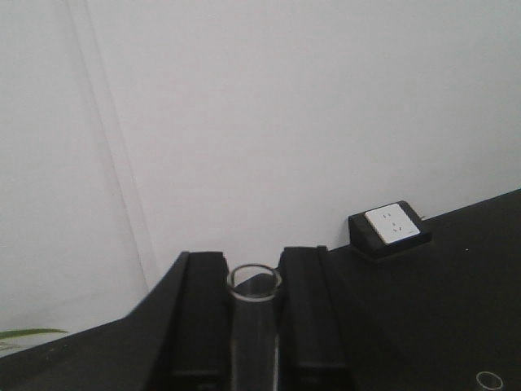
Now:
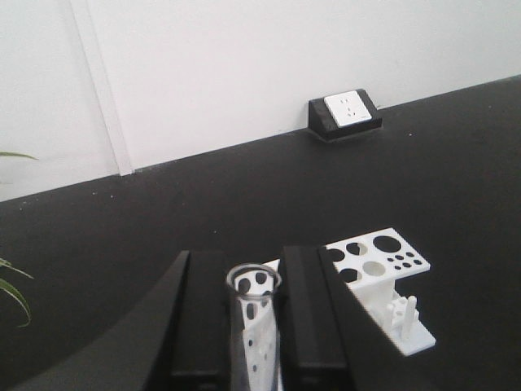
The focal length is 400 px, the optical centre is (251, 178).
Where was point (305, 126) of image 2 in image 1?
[347, 244]
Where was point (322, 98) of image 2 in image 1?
[363, 213]
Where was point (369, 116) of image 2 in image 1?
[417, 231]
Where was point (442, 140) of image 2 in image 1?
[505, 255]
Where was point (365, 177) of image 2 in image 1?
[427, 306]
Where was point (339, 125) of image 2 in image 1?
[386, 242]
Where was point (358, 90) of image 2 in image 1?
[400, 203]
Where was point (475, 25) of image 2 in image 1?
[512, 129]
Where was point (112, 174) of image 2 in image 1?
hidden
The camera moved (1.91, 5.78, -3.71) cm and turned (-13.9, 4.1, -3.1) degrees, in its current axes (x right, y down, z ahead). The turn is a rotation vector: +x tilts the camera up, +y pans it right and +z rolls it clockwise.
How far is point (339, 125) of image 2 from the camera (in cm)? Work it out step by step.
Same point in image 1: (386, 242)
Lens distortion: small
Without the rotation = (386, 242) rotated by (13.9, -4.1, 3.1) degrees = (353, 150)
Shift in y = 150 - 125 = 25 px
Pixels from centre = 150 - 178 = -28 px
Depth = (focal length * move down - pixels from centre * move ahead) / shift = (400 * 5.78 - (-28) * (-3.71)) / 25 = (2312 - 103.88) / 25 = 2208.12 / 25 = 88.3 cm
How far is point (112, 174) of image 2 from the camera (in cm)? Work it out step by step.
Same point in image 1: hidden, so can't triangulate
Estimated depth ~ 83.9 cm
